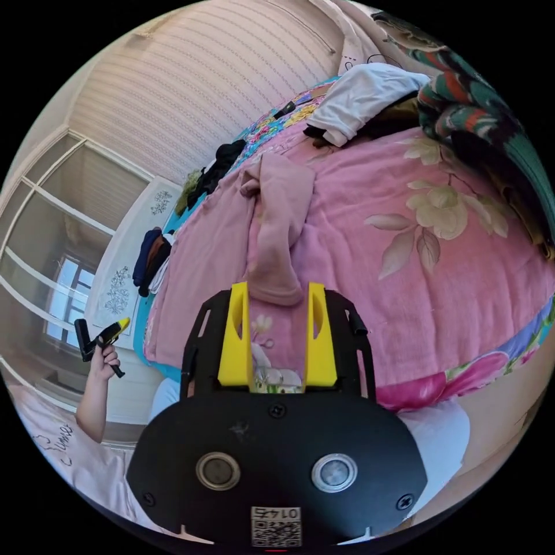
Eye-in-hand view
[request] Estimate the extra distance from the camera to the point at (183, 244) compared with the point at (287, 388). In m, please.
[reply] It's 0.427 meters farther away.
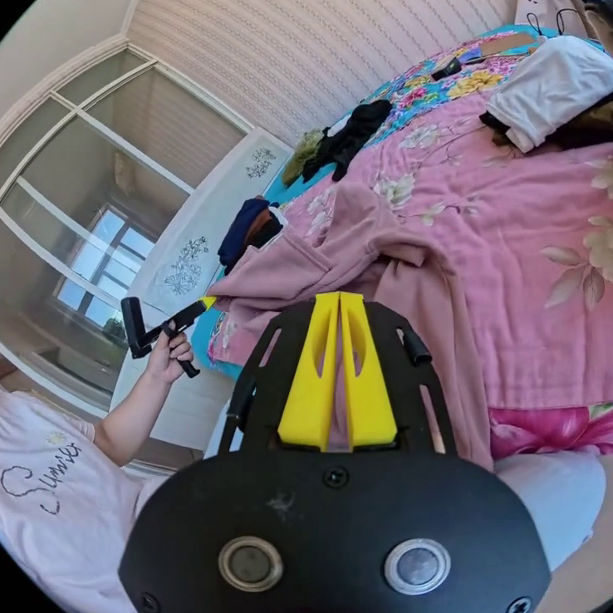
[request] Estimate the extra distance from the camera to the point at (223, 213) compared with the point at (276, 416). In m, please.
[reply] It's 1.326 meters farther away.
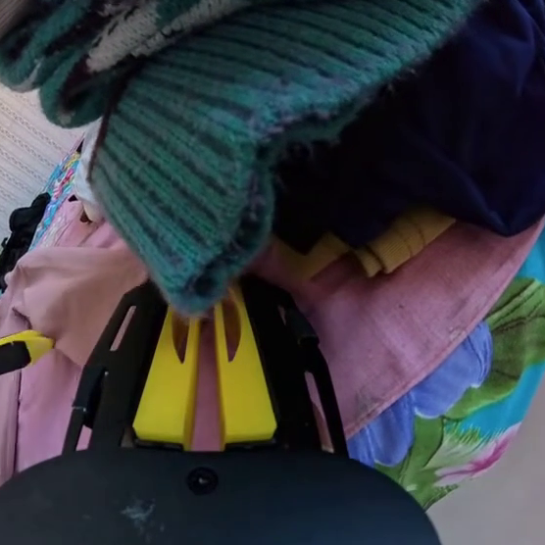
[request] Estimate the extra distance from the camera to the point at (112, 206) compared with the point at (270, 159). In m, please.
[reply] It's 0.022 meters farther away.
